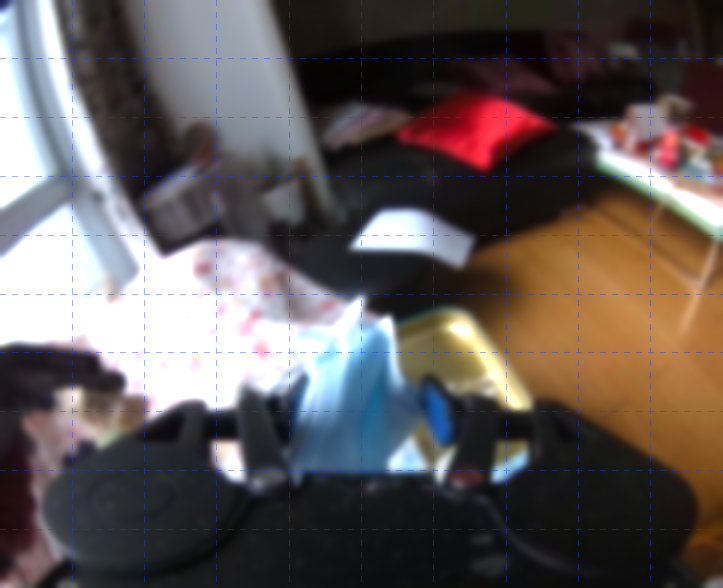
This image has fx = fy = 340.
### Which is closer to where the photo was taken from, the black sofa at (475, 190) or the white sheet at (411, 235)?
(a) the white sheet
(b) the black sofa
a

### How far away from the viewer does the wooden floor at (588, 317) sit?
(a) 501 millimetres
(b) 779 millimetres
b

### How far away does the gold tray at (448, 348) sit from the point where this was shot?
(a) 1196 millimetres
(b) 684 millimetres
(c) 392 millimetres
c

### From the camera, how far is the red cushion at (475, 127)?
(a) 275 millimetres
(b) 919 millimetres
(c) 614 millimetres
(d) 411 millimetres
b

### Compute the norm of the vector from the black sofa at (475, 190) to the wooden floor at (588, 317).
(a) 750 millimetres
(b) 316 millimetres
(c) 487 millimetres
c

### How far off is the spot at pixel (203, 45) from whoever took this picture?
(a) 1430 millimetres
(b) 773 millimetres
b

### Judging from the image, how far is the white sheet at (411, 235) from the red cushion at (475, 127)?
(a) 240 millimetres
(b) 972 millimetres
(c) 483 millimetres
c

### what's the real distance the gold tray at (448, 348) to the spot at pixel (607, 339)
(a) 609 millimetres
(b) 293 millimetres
a

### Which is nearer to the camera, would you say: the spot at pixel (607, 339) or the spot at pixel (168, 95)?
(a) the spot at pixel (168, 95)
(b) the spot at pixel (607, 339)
b

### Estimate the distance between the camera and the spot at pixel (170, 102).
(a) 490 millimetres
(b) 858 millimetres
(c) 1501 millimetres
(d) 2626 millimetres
b

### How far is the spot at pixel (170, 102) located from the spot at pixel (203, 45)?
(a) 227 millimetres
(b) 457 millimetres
a

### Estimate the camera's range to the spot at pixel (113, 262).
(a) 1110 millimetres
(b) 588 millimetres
a

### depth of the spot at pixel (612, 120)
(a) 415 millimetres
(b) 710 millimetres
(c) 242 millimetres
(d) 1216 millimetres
d

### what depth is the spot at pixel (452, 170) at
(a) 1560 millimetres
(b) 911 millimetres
b

